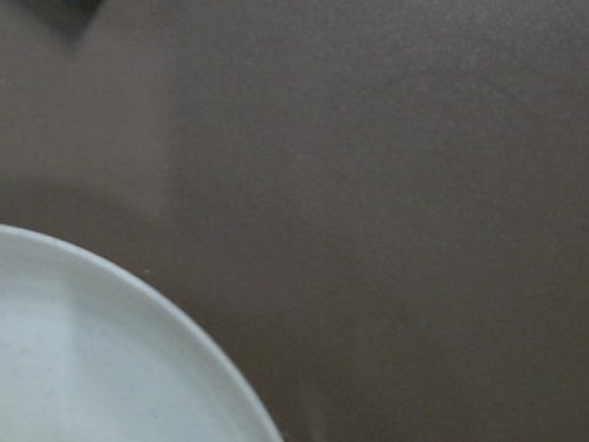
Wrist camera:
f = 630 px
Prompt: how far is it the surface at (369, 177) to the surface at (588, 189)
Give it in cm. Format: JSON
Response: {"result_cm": 5.3}

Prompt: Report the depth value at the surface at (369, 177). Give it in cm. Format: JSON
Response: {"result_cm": 16.8}

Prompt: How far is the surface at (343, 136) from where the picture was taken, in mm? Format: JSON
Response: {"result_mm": 169}

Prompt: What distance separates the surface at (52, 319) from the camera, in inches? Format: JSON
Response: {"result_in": 6.8}

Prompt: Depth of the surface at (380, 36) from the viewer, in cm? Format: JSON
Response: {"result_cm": 16.9}

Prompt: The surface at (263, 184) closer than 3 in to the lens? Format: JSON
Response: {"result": false}

